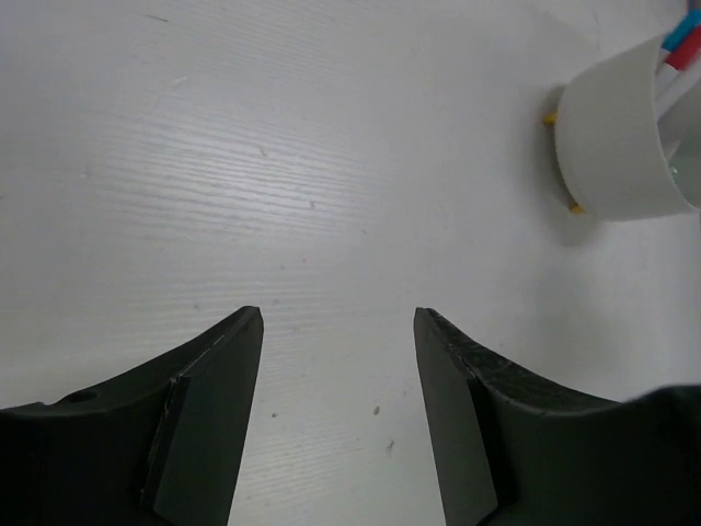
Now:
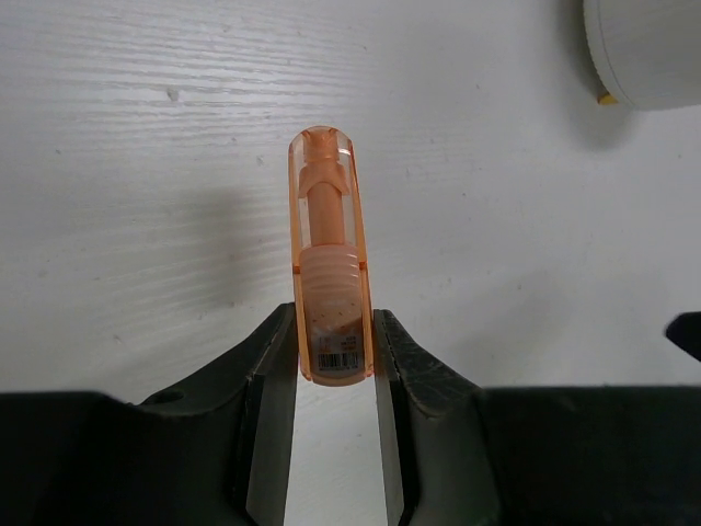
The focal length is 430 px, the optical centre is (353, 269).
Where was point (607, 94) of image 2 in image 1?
[576, 205]
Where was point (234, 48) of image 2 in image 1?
[306, 135]
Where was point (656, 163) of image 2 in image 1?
[624, 268]
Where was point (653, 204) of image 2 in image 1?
[623, 301]
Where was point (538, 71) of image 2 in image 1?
[519, 181]
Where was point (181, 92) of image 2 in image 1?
[268, 156]
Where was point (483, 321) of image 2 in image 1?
hidden
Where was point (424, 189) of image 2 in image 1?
[427, 251]
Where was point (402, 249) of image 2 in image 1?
[407, 293]
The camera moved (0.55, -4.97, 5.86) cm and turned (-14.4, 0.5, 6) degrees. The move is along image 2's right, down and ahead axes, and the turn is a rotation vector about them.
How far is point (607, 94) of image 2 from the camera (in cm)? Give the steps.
Same point in image 1: (576, 205)
Lens distortion: small
Without the rotation = (576, 205) rotated by (14.4, -0.5, -6) degrees = (575, 63)
Disparity in x = 575 - 607 = -32 px
Pixels from centre = 575 - 353 = 222 px
Depth = (focal length * move right - pixels from centre * move ahead) / disparity = (430 * 0.55 - 222 * 5.86) / (-32) = (236.5 - 1300.92) / (-32) = -1064.42 / (-32) = 33.3 cm
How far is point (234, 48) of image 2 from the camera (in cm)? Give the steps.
Same point in image 1: (306, 135)
Lens distortion: small
Without the rotation = (306, 135) rotated by (14.4, -0.5, -6) degrees = (275, 10)
Disparity in x = 275 - 234 = 41 px
Pixels from centre = 275 - 353 = -78 px
Depth = (focal length * move right - pixels from centre * move ahead) / disparity = (430 * 0.55 - (-78) * 5.86) / 41 = (236.5 - (-457.08)) / 41 = 693.58 / 41 = 16.9 cm
